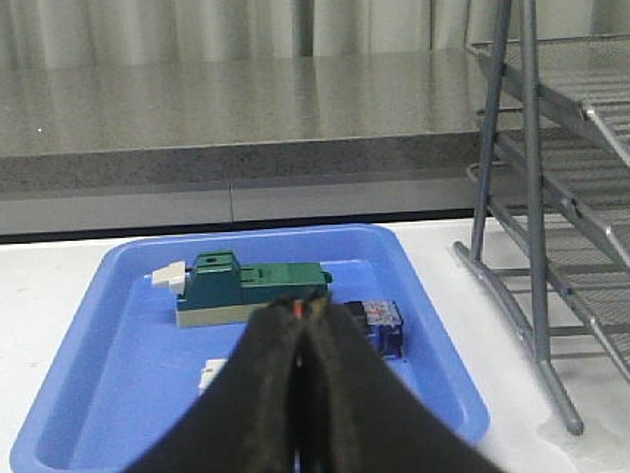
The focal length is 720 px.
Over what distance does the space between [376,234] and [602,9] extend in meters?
0.87

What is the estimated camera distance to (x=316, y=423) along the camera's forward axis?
0.10m

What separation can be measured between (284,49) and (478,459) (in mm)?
1220

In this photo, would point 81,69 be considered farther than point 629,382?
Yes

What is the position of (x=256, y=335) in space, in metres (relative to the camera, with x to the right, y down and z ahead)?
(-0.008, 0.014, 0.104)

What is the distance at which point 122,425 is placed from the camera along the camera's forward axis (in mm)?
461

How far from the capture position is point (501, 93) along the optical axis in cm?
55.2

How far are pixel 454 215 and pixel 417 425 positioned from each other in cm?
71.2

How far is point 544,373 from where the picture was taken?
1.552ft

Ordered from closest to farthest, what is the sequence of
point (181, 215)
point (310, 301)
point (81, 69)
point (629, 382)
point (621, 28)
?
point (310, 301)
point (629, 382)
point (181, 215)
point (81, 69)
point (621, 28)

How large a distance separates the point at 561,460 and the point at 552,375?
0.06 m

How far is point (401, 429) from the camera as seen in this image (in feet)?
0.26

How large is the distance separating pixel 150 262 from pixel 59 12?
751mm

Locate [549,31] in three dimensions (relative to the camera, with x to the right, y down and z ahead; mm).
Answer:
(421, -368, 1285)

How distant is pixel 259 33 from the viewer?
1.25 meters

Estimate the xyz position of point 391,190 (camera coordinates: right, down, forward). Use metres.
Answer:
(0.081, -0.049, 0.763)

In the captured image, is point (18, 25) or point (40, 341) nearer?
point (40, 341)

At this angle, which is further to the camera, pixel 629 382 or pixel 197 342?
pixel 197 342

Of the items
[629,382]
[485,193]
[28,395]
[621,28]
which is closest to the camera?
[629,382]

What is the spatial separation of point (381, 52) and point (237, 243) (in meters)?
0.70

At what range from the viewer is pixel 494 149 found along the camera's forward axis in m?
0.58

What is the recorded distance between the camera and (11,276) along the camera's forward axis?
0.68 metres

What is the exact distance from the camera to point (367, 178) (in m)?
0.75
